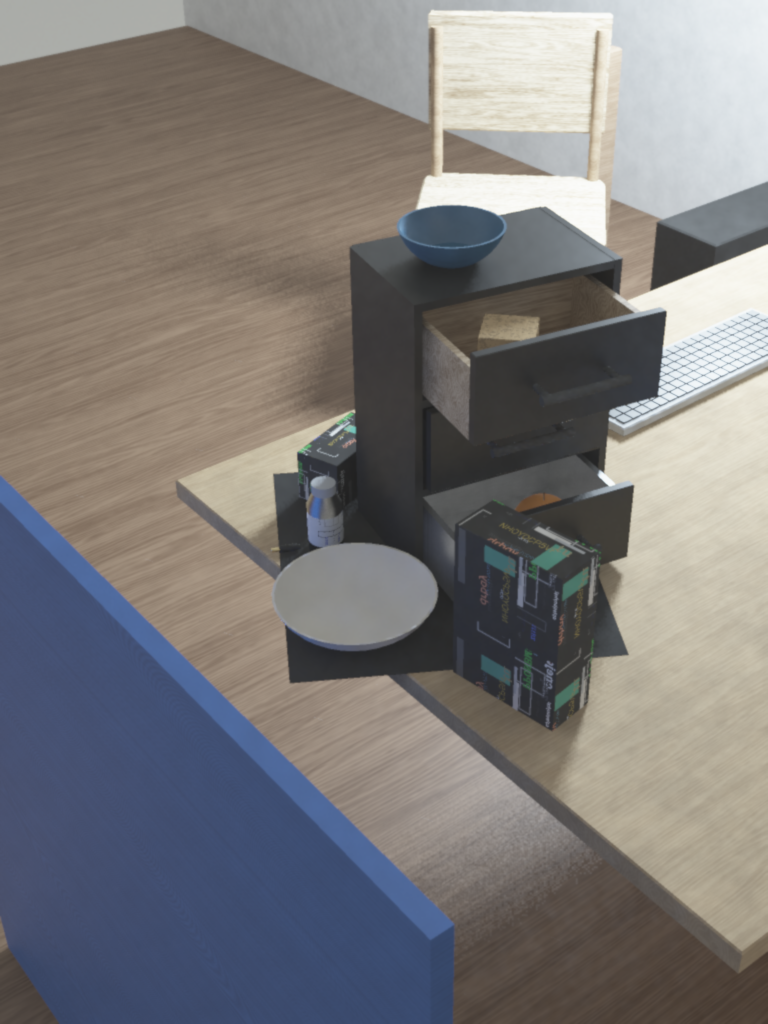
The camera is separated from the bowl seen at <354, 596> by 6 feet.
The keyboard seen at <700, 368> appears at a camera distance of 7 feet.
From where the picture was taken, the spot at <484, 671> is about 5 feet away.
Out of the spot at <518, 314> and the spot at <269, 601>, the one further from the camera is the spot at <269, 601>.
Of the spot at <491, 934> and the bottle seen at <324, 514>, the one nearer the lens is the bottle seen at <324, 514>.
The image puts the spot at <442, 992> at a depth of 3 feet.
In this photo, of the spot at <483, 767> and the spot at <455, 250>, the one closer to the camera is the spot at <455, 250>.
